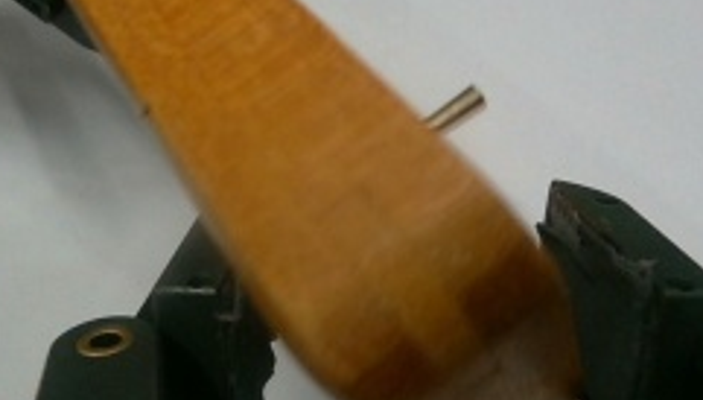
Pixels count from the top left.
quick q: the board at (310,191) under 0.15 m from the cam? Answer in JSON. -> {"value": true}
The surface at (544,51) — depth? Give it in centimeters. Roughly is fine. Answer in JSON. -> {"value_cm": 27}
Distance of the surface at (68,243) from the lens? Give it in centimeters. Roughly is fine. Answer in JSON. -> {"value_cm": 19}
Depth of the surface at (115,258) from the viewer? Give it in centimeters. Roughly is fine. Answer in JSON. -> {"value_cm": 19}
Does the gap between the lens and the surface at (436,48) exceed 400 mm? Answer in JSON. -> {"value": false}
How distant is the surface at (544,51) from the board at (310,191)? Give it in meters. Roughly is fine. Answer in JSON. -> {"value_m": 0.23}
